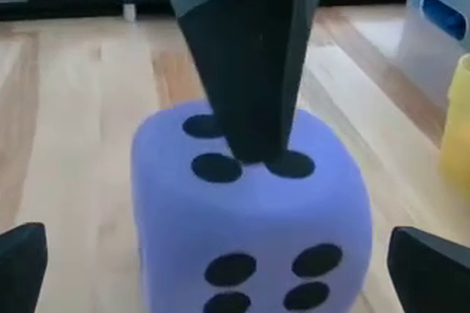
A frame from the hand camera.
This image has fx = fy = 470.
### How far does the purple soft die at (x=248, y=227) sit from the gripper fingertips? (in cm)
3.5

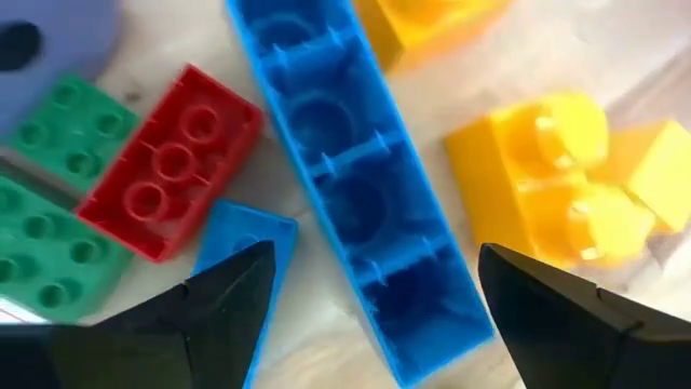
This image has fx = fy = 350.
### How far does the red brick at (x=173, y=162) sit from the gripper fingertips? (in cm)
7.9

